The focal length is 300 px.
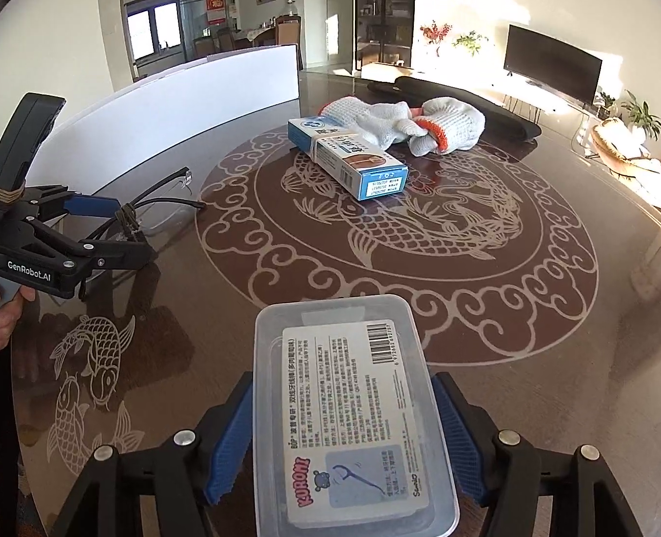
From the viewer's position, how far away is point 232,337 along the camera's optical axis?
0.140 m

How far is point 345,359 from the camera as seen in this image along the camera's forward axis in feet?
0.334

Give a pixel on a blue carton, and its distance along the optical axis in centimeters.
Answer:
(346, 156), 21.3 centimeters

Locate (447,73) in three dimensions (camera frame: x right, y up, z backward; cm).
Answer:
(108.6, 193.6, -230.2)

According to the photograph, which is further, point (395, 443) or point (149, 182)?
point (149, 182)

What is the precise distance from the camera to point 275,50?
365mm

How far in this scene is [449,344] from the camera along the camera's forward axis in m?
0.132

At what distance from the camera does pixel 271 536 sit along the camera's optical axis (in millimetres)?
60

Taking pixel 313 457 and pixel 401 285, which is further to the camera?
pixel 401 285

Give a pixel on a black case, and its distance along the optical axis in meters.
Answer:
(497,110), 0.348 meters

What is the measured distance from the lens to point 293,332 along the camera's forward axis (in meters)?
0.113

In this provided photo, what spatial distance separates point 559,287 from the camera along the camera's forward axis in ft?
0.501

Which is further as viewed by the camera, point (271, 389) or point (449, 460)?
point (271, 389)

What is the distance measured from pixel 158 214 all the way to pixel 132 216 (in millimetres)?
35

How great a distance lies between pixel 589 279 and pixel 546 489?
0.177 meters

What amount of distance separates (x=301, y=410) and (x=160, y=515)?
57 mm

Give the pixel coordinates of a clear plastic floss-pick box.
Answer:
(346,424)

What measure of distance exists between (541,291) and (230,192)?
0.793ft

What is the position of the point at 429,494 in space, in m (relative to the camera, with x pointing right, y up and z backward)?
(0.029, -0.067, -0.067)

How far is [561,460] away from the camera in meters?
0.053
